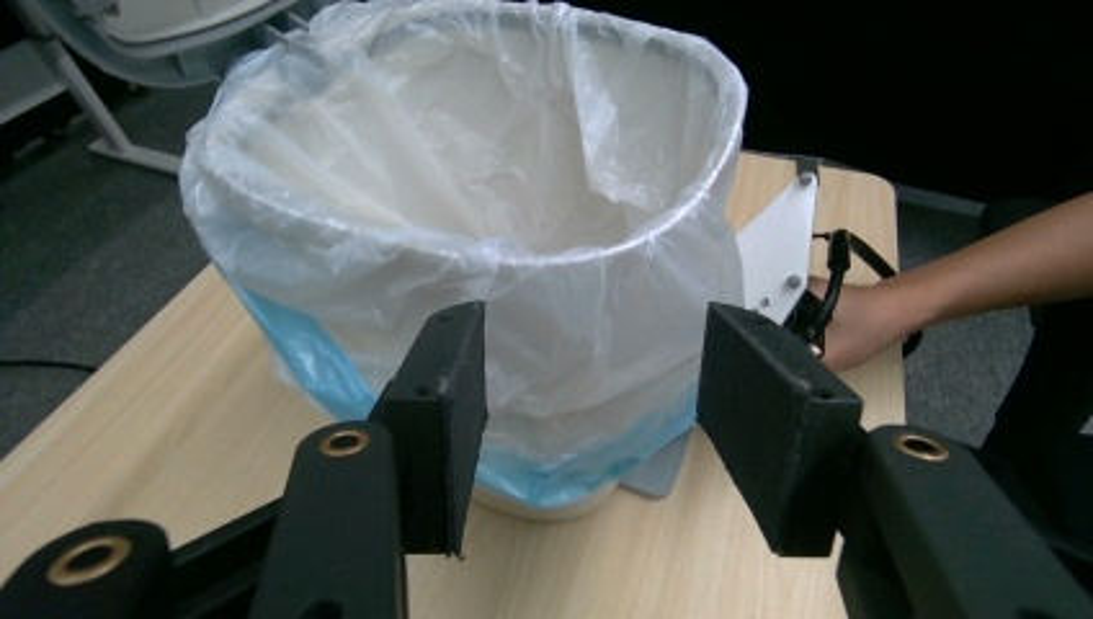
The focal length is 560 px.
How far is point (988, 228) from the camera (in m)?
0.455
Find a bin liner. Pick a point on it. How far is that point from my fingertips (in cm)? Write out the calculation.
Where the fingertips would meet: pixel (597, 341), depth: about 11.2 cm
Bin liner: pixel (457, 150), depth: about 35.4 cm
Ahead = object depth - fingertip depth = 35.4 - 11.2 = 24.2 cm
Right of the fingertips: about -6.5 cm
Down from the fingertips: about -10.6 cm
Total distance = sqrt(ahead^2 + right^2 + down^2) = sqrt(24.2^2 + (-6.5)^2 + (-10.6)^2) = 27.2 cm
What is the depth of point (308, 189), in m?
0.266
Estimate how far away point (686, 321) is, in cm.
19.1
